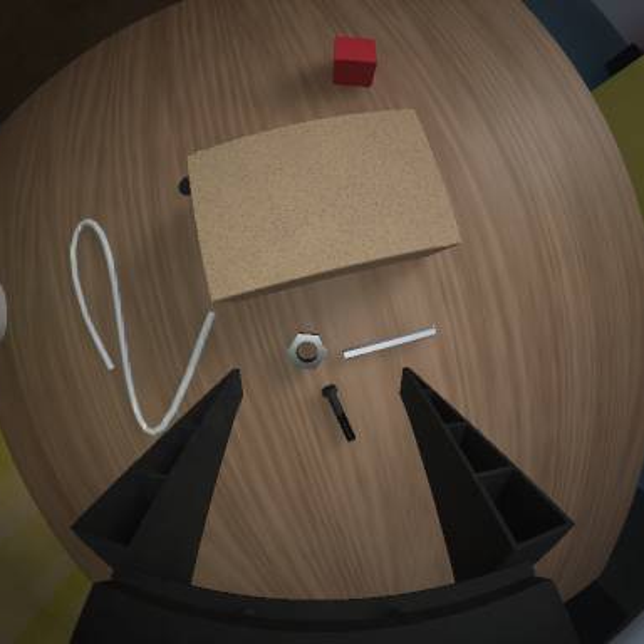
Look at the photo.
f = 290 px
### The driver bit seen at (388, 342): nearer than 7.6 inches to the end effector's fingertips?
yes

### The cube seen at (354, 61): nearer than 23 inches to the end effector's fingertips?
yes

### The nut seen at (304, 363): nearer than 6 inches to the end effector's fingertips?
yes

